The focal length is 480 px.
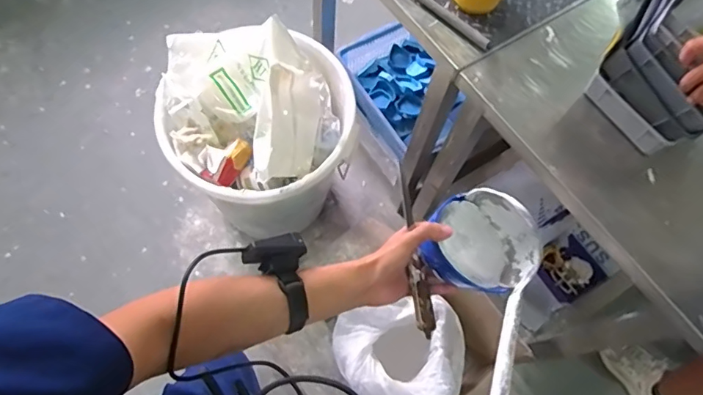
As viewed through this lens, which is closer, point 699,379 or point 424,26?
point 424,26

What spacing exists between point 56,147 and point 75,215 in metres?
0.28

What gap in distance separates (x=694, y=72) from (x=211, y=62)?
972mm

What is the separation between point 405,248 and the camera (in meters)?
0.57

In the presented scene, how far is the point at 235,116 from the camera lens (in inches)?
45.73

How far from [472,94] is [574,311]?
950 mm

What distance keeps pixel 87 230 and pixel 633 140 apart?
5.103ft

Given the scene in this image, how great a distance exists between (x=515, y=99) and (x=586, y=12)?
0.28 meters

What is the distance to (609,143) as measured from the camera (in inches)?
35.12

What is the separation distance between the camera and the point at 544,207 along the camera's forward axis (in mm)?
1612

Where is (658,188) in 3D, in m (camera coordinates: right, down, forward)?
(0.513, -0.016, 0.852)

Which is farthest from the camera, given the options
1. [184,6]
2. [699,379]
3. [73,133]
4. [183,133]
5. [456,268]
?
[184,6]

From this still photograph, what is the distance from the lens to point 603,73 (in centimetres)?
85.9

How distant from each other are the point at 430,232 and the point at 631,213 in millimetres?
464

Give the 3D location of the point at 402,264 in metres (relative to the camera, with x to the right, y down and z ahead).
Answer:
(0.059, 0.079, 0.581)

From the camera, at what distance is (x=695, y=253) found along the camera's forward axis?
0.80 meters

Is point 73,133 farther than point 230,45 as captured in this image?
Yes

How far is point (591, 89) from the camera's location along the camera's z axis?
893 millimetres

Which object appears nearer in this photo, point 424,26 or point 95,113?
point 424,26

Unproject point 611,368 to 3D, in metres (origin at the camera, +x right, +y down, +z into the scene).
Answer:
(0.800, 0.527, 1.580)

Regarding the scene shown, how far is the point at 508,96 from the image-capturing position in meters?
0.90

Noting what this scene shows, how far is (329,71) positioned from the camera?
125.8 cm

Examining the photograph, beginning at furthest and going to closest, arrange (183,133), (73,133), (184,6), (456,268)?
1. (184,6)
2. (73,133)
3. (183,133)
4. (456,268)
